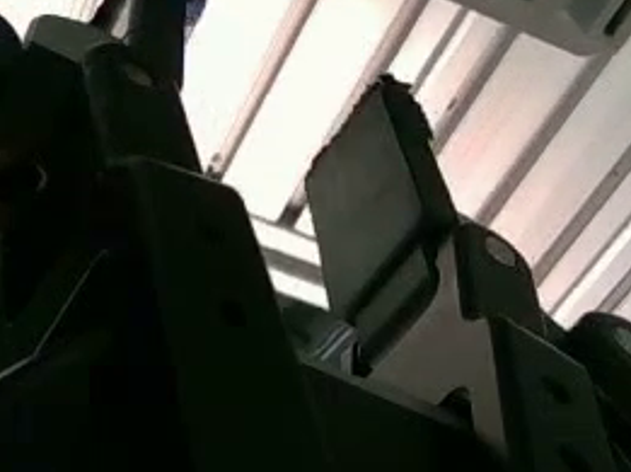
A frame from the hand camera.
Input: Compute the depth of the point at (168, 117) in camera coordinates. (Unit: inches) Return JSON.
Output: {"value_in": 4}
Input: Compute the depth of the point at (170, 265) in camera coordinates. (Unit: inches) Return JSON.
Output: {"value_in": 3}
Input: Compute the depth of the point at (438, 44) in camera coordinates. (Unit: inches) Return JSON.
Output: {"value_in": 15}
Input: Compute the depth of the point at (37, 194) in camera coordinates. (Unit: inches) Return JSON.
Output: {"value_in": 4}
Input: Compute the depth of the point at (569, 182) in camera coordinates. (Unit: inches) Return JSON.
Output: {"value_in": 17}
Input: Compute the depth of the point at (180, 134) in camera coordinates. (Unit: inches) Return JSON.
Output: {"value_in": 4}
